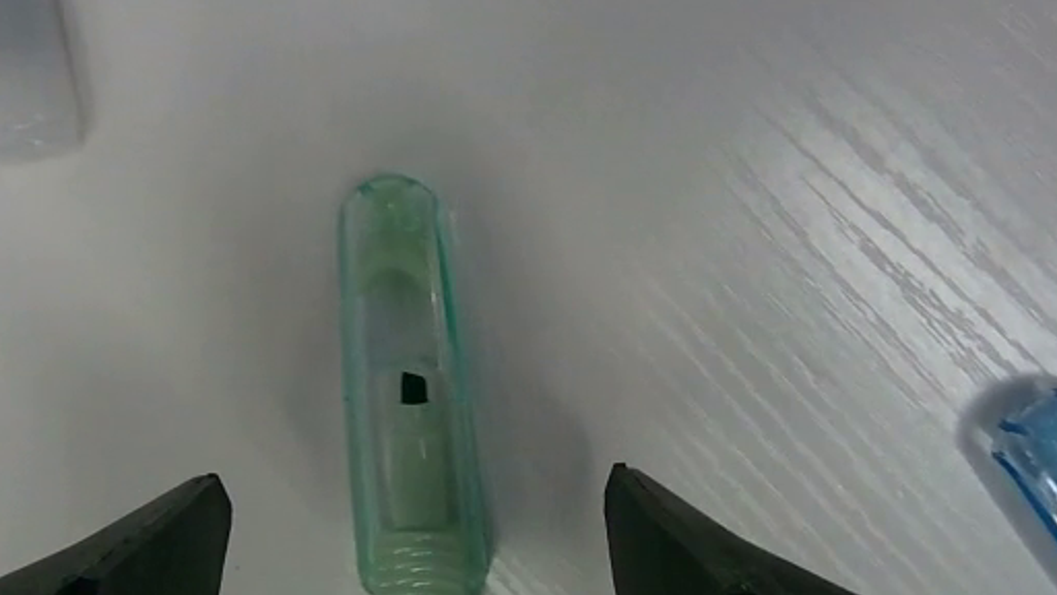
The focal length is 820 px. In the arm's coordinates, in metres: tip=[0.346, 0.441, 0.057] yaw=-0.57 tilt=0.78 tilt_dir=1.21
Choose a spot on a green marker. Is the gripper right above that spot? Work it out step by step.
Green marker: pixel (409, 480)
Where the gripper would land: (427, 475)
Gap right in the picture ≈ -0.004 m
Gap up in the picture ≈ -0.001 m
Picture right, in the arm's axes = (cos(yaw), sin(yaw)) = (cos(-0.57), sin(-0.57)) = (0.842, -0.540)
Picture up, in the arm's axes = (-sin(yaw), cos(yaw)) = (0.540, 0.842)
Move = gap right * picture right + gap up * picture up = -0.004 * (0.842, -0.540) + (-0.001) * (0.540, 0.842) = (-0.004, 0.001) m
Goal = tip + move = (0.346, 0.441) + (-0.004, 0.001) = (0.342, 0.442) m
Length of the move = sqrt((-0.004)^2 + 0.001^2) = 0.004 m
Lined up (within 0.02 m)? 0.004 < 0.02, so yes
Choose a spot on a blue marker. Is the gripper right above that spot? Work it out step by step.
Blue marker: pixel (1043, 470)
Where the gripper would land: (427, 475)
Gap right in the picture ≈ 0.110 m
Gap up in the picture ≈ 0.003 m
Picture right, in the arm's axes = (cos(yaw), sin(yaw)) = (cos(-0.57), sin(-0.57)) = (0.842, -0.540)
Picture up, in the arm's axes = (-sin(yaw), cos(yaw)) = (0.540, 0.842)
Move = gap right * picture right + gap up * picture up = 0.110 * (0.842, -0.540) + 0.003 * (0.540, 0.842) = (0.094, -0.057) m
Goal = tip + move = (0.346, 0.441) + (0.094, -0.057) = (0.440, 0.384) m
Length of the move = sqrt(0.094^2 + (-0.057)^2) = 0.110 m
Lined up (within 0.02 m)? 0.110 >= 0.02, so no
